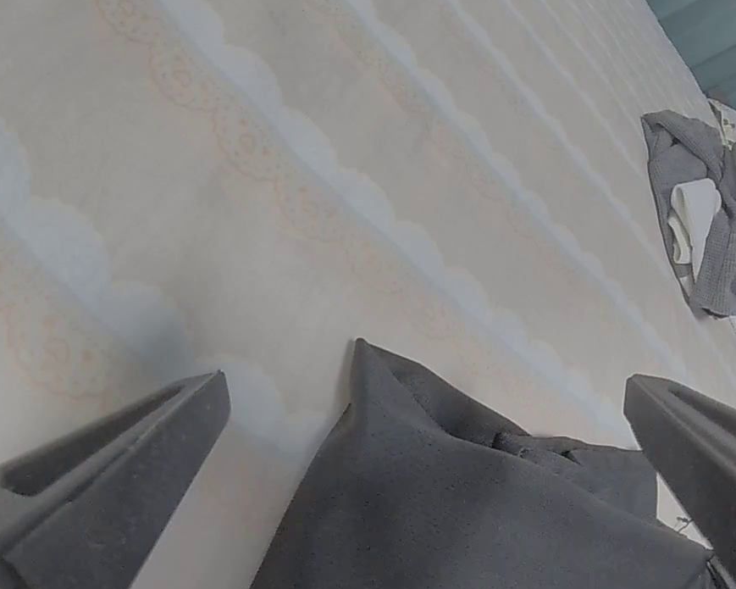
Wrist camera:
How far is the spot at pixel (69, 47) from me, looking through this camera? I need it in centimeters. Roughly 9.7 cm.
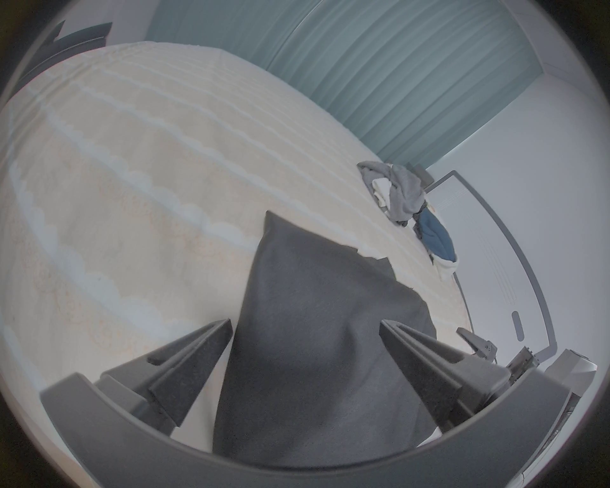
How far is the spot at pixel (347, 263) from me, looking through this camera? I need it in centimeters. Roughly 16.8 cm.
